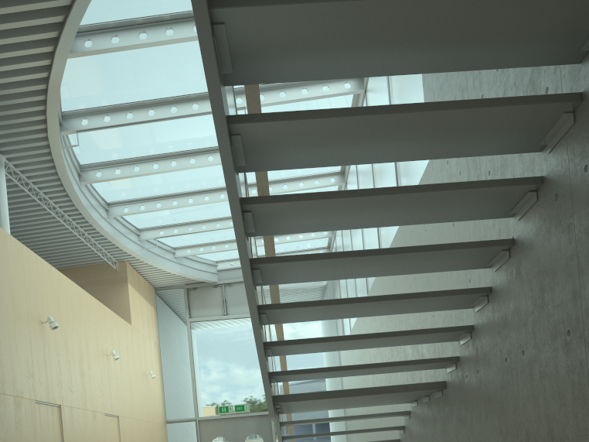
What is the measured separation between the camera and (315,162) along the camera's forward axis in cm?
344

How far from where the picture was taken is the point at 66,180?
1055 centimetres

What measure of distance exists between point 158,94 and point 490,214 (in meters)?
6.80

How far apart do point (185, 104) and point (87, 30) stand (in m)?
1.91

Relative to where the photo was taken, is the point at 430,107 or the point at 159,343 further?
the point at 159,343

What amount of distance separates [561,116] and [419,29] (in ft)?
2.74

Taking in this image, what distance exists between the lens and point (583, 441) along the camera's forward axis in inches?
113

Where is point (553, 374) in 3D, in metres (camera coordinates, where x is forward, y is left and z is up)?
(3.26, -1.32, -0.74)

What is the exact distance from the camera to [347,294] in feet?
47.2

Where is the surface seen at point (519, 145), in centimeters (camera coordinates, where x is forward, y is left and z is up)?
(343, -109, 35)

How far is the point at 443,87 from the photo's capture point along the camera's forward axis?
5.53 m

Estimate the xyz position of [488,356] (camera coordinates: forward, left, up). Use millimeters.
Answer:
(4332, -1305, -861)

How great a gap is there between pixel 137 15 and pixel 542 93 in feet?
18.8

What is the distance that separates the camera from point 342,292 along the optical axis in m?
15.7

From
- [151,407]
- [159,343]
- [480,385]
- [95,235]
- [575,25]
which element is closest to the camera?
[575,25]

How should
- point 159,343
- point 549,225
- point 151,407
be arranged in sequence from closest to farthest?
point 549,225, point 151,407, point 159,343

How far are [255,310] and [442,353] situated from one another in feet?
7.33

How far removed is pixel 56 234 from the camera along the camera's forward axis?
1291cm

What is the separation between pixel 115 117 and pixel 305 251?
8965 millimetres

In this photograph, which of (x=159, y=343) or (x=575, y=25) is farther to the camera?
(x=159, y=343)

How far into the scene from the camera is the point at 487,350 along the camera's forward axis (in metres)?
4.37

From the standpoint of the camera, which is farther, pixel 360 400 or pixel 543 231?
pixel 360 400

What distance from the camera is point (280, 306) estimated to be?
168 inches
